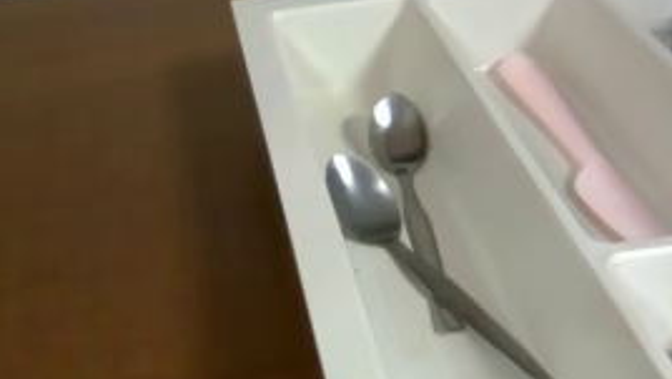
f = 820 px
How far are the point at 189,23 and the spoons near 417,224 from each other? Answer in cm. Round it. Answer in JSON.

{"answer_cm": 24}

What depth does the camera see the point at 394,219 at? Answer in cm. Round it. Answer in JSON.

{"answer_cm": 35}

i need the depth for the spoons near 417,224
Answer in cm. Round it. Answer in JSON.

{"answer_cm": 36}

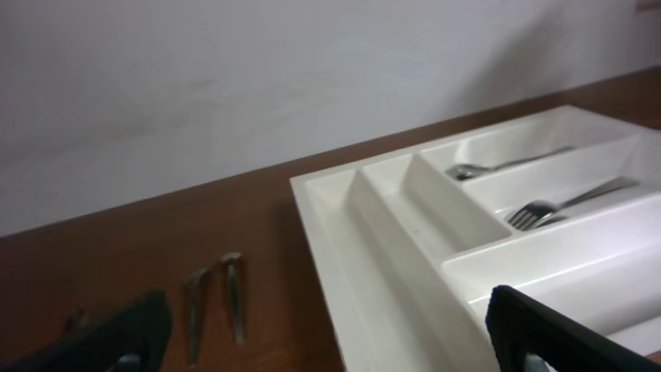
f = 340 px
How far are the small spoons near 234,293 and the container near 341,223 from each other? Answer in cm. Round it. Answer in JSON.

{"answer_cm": 15}

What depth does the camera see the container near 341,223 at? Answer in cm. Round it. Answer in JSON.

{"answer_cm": 43}

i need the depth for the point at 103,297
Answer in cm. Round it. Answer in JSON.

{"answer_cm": 38}

